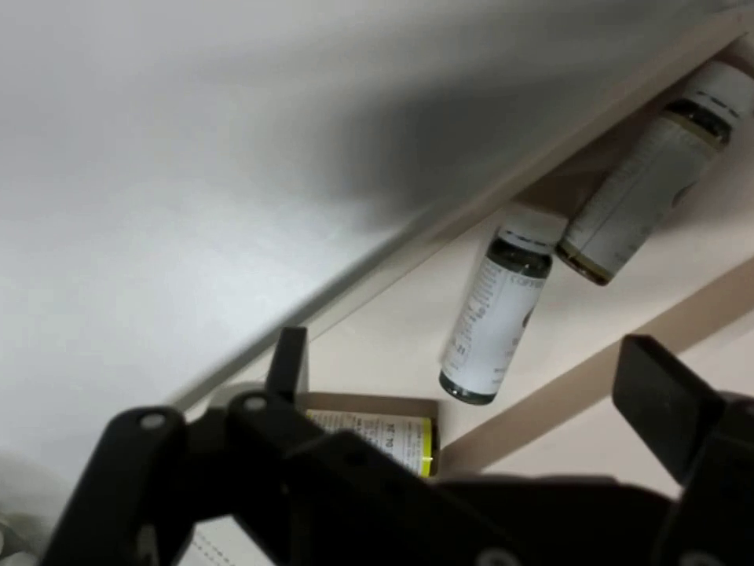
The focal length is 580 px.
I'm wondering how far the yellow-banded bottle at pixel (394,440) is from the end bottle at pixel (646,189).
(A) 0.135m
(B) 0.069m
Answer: A
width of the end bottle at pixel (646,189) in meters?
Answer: 0.023m
